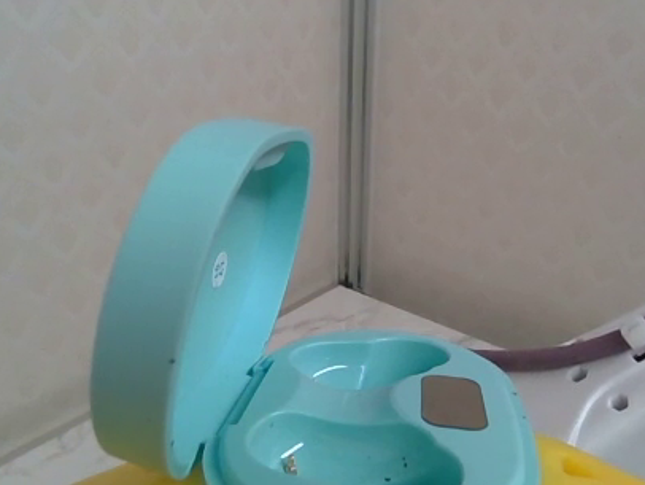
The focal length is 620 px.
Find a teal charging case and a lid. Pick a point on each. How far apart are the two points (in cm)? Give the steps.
Teal charging case: at (367, 460), depth ~ 7.6 cm
Lid: at (199, 277), depth ~ 5.5 cm
Offset in the image plane ~ 2.7 cm
Depth offset = 7.6 - 5.5 = 2.1 cm
Distance = sqrt(offset in the image plane**2 + depth offset**2) = sqrt(2.7**2 + 2.1**2) = 3.4 cm
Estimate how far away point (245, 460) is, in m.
0.07
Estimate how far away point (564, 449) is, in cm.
8.1
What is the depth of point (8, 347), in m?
0.59
